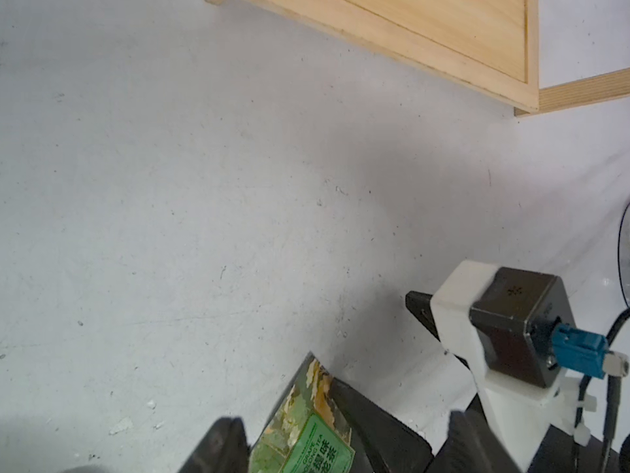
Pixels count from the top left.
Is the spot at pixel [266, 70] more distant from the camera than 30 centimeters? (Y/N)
N

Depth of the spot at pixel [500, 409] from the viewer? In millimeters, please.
It's about 211 millimeters away.

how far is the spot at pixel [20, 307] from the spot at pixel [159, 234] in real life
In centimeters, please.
~6.0 centimeters

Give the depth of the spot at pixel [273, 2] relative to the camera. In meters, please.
Looks like 0.219 meters.

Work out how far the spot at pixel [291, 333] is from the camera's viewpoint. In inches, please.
Roughly 10.3 inches from the viewpoint.

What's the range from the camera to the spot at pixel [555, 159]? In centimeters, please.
Depth: 44.8 centimeters.

